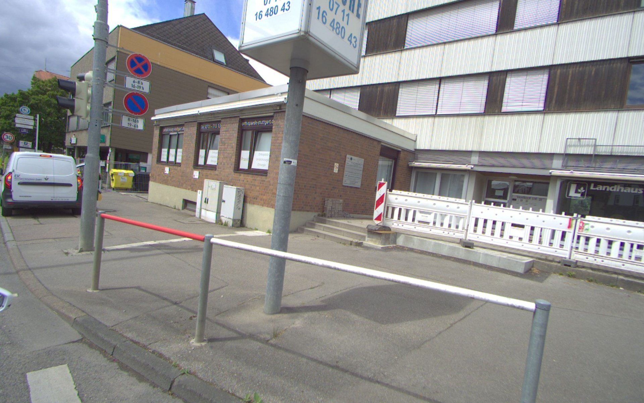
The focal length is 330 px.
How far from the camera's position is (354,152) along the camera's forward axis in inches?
467

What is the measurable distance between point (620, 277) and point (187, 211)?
1419 centimetres

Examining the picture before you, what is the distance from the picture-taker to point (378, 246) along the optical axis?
853cm

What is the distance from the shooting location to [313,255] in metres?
7.30

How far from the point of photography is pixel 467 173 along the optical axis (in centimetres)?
1344

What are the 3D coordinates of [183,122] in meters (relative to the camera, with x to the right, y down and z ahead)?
(-6.22, -3.78, 14.73)

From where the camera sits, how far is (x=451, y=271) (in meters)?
6.73

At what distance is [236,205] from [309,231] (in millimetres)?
2655

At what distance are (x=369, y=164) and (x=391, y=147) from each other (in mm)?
1560

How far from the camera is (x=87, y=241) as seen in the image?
5915 millimetres

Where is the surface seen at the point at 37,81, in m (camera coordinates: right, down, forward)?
(-32.24, -14.00, 37.35)

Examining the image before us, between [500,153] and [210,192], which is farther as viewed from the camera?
[500,153]

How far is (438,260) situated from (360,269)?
7.79ft

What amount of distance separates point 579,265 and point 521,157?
229 inches

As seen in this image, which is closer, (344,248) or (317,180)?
(344,248)

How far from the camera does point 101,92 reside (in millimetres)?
5806

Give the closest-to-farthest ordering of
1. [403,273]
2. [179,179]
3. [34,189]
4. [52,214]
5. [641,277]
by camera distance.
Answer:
[403,273] < [641,277] < [34,189] < [52,214] < [179,179]

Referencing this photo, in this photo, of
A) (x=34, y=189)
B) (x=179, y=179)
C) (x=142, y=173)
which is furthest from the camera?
(x=142, y=173)

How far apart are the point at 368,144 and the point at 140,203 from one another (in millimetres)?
12286

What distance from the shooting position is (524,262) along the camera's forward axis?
7045 mm

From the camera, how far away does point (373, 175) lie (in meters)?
12.8

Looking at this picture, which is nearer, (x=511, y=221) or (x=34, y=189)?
(x=511, y=221)

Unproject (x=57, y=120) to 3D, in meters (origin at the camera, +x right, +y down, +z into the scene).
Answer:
(-30.69, -10.05, 38.27)
